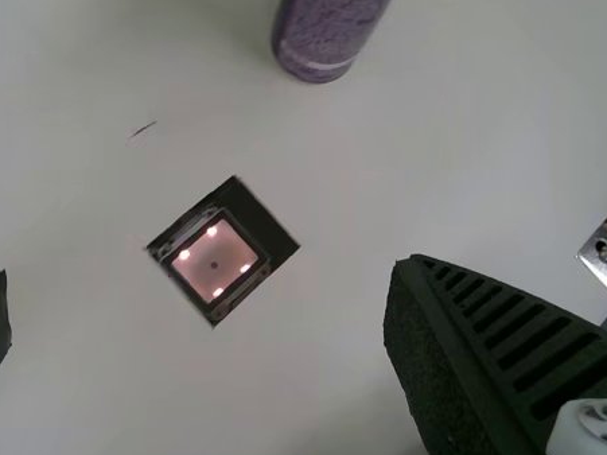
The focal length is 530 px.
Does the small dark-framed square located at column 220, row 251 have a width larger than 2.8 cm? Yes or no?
yes
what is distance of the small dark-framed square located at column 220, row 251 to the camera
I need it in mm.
309 mm.
